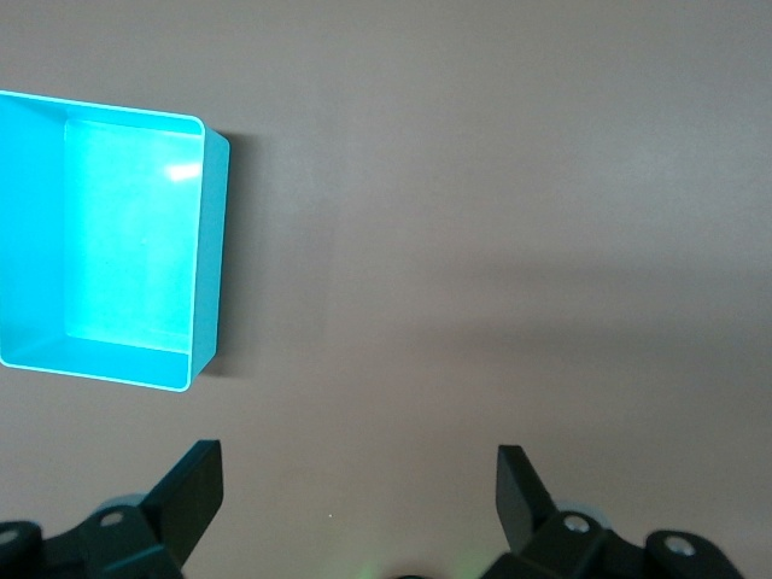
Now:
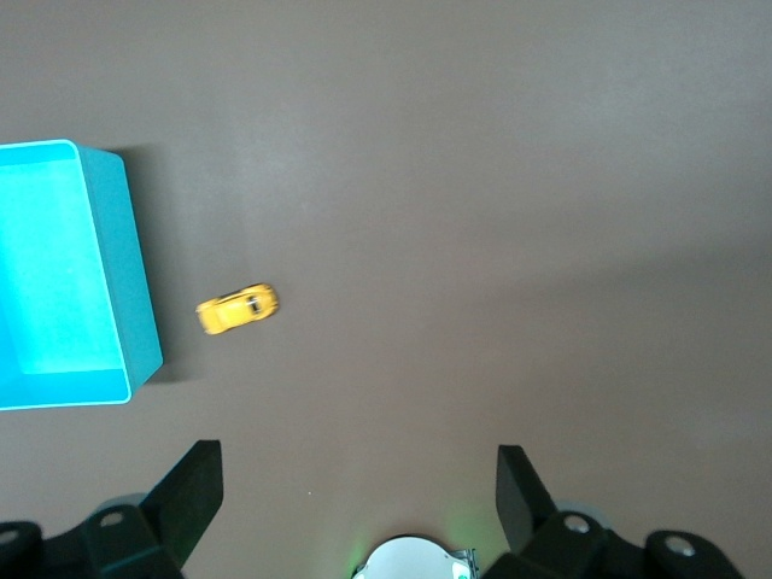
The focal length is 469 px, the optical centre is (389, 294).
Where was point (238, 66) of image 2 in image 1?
[370, 82]
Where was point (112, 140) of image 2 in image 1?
[225, 124]
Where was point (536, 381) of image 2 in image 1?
[584, 449]
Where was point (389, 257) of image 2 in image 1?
[471, 298]
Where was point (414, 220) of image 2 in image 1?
[505, 268]
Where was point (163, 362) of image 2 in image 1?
[216, 353]
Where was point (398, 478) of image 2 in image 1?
[424, 518]
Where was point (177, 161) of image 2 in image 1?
[285, 158]
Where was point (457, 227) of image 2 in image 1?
[545, 284]
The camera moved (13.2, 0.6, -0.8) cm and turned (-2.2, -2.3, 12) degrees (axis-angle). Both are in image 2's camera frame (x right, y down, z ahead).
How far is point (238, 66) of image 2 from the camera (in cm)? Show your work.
Same point in image 1: (370, 82)
Lens distortion: small
With the camera's turn undone = (370, 82) rotated by (2.2, 2.3, -12) degrees = (342, 67)
Parallax in x = 342 - 238 = 104 px
Pixels from centre = 342 - 389 = -47 px
Depth = (focal length × move right - pixels from centre × move ahead) / parallax = (469 × 13.2 - (-47) × (-0.8)) / 104 = (6190.8 - 37.6) / 104 = 6153.2 / 104 = 59.2 cm
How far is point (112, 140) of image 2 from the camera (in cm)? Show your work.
Same point in image 1: (225, 124)
Lens distortion: small
With the camera's turn undone = (225, 124) rotated by (2.2, 2.3, -12) degrees = (210, 142)
Parallax in x = 210 - 112 = 98 px
Pixels from centre = 210 - 389 = -179 px
Depth = (focal length × move right - pixels from centre × move ahead) / parallax = (469 × 13.2 - (-179) × (-0.8)) / 98 = (6190.8 - 143.2) / 98 = 6047.6 / 98 = 61.7 cm
